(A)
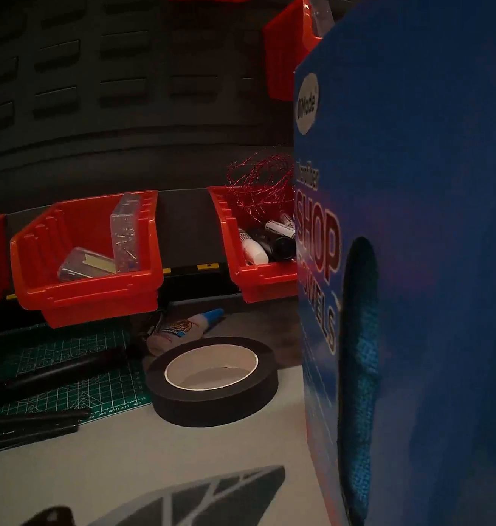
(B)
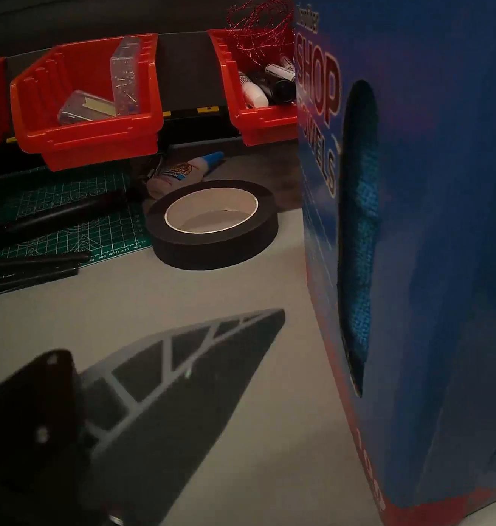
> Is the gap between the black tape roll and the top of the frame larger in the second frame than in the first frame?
no
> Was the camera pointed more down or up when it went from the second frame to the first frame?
up
